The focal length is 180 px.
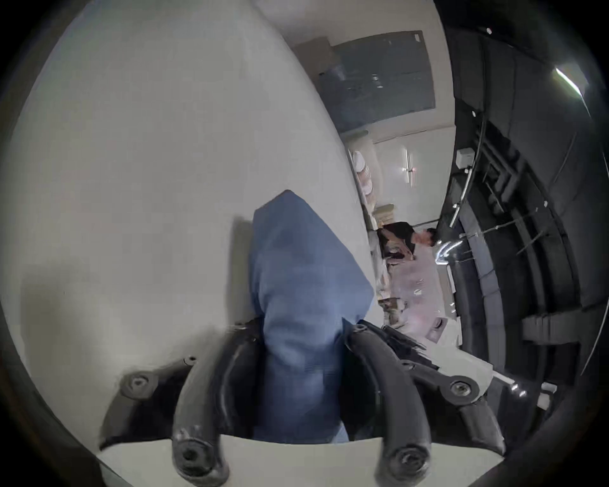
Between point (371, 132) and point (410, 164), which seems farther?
point (410, 164)

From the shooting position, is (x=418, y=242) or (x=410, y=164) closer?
(x=418, y=242)

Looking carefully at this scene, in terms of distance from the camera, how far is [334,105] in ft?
7.365

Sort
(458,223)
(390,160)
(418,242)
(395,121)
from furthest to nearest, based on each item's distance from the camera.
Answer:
(458,223), (390,160), (395,121), (418,242)

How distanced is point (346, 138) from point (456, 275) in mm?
5199

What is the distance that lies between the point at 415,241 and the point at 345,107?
225.0cm

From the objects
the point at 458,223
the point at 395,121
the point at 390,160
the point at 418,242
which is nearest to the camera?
the point at 418,242

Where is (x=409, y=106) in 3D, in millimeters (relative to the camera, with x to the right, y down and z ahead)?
(1732, -2265, 2065)

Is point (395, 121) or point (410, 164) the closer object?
point (395, 121)

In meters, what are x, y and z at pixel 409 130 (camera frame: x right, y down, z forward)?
(1.889, -2.044, 2.491)

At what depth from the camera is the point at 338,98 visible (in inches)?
83.95

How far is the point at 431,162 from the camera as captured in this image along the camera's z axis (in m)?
3.045

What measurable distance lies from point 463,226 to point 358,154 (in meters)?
3.640

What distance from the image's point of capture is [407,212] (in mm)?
4711

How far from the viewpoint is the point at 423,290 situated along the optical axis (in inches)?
230.81

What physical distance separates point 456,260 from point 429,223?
201.6 cm

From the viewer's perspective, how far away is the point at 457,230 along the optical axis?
3.840 metres

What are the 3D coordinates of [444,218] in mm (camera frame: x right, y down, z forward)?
(4698, -841, 4861)

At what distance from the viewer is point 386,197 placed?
4143mm

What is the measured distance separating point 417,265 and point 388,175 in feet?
14.754

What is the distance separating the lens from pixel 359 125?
2540 millimetres

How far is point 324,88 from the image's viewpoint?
1985 mm

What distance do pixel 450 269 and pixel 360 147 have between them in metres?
5.041
